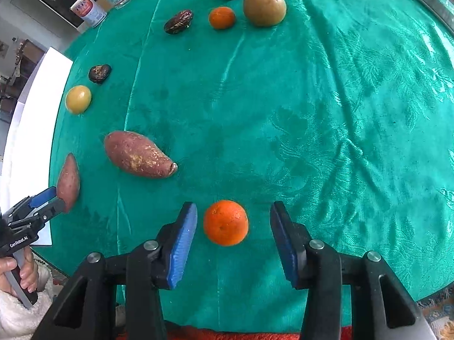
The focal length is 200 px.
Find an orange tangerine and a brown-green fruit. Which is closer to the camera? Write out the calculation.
Orange tangerine: at (225, 223), depth ≈ 10.4 cm
Brown-green fruit: at (264, 6), depth ≈ 16.2 cm
Compare the depths: 10.4 < 16.2
Closer: orange tangerine
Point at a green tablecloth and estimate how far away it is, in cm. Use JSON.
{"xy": [326, 127], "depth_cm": 14.5}
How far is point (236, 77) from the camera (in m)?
0.184
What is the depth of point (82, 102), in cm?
25.1
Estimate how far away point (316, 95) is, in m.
0.154
